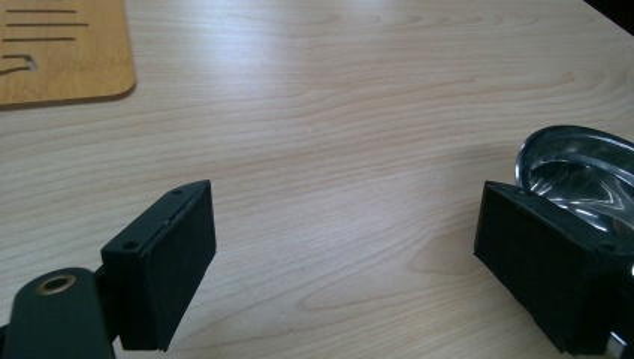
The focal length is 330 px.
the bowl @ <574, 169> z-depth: 7in.
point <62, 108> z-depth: 7in.
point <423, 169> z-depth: 8in.
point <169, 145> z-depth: 7in.
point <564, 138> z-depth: 7in.
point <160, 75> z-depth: 8in.
